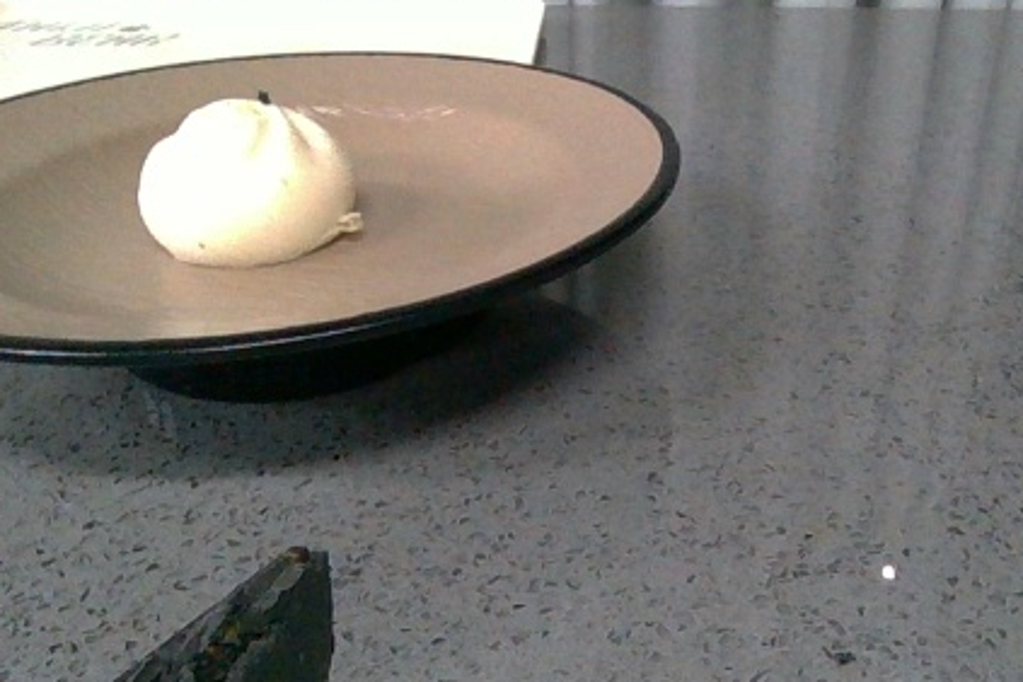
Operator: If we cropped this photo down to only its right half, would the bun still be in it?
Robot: no
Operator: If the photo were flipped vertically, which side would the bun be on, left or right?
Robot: left
